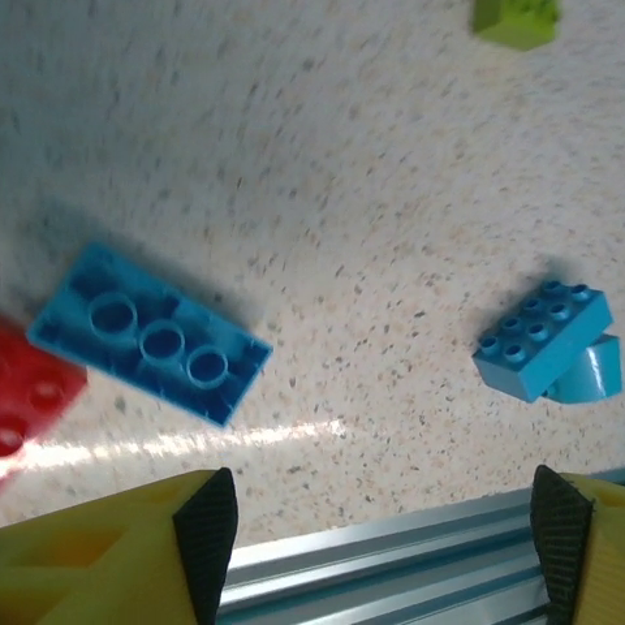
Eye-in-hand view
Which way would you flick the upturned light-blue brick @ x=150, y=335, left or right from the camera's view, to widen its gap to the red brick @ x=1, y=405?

right

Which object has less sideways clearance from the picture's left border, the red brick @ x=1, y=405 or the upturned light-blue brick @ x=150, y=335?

the red brick

